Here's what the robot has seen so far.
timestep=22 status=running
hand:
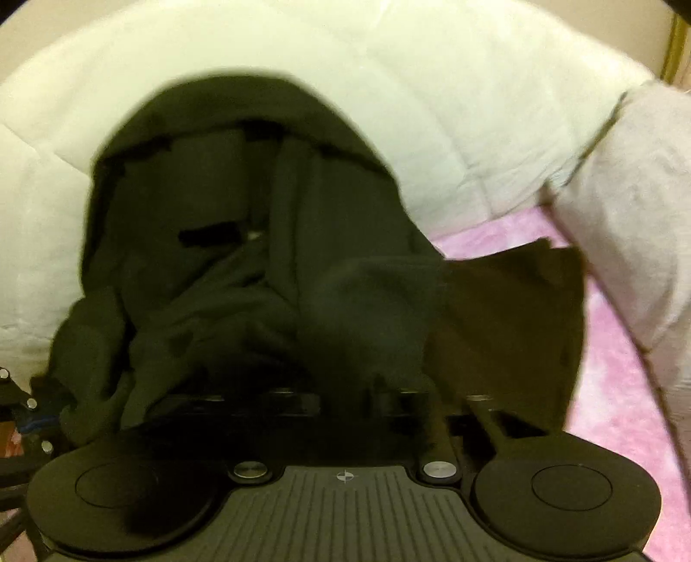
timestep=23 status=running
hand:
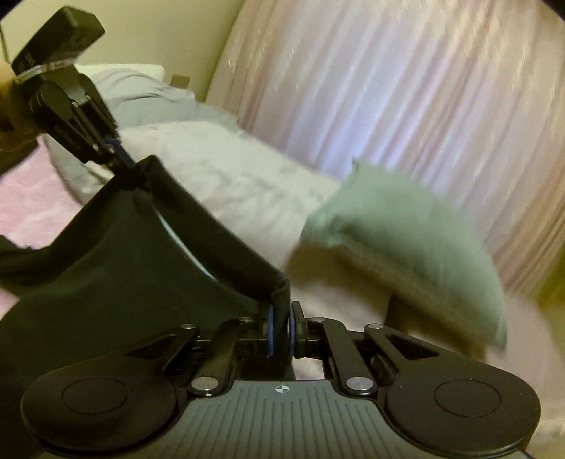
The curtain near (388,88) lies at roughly 43.2 inches from the camera.
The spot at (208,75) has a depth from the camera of 60.1 inches.
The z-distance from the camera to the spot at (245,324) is 3.7 inches.
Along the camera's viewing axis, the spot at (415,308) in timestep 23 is 13.4 inches out.
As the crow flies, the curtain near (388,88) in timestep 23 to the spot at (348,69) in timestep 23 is 9.7 inches.
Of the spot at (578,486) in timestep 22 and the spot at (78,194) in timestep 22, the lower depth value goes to the spot at (578,486) in timestep 22.
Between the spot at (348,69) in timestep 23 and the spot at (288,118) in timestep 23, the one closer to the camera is the spot at (348,69) in timestep 23.
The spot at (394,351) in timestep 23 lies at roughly 2.5 inches from the camera.
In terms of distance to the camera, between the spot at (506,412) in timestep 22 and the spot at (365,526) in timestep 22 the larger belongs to the spot at (506,412) in timestep 22.
